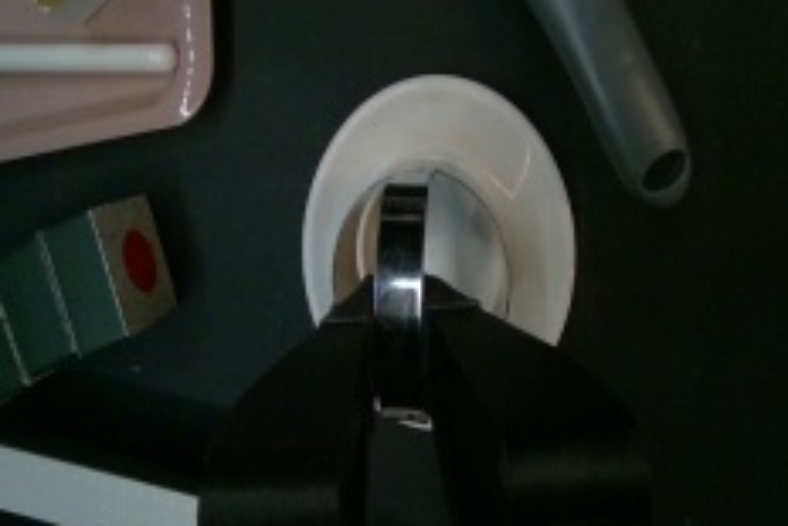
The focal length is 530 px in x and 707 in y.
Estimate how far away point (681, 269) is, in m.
0.196
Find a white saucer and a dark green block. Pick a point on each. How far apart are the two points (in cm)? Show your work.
White saucer: pixel (460, 127), depth ~ 19.3 cm
Dark green block: pixel (42, 334), depth ~ 19.0 cm
Difference across the image ~ 16.0 cm
Depth difference = 19.3 - 19.0 = 0.3 cm
Distance = sqrt(difference across the image**2 + depth difference**2) = sqrt(16.0**2 + 0.3**2) = 16.0 cm
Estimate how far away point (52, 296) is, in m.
0.188
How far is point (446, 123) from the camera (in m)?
0.193
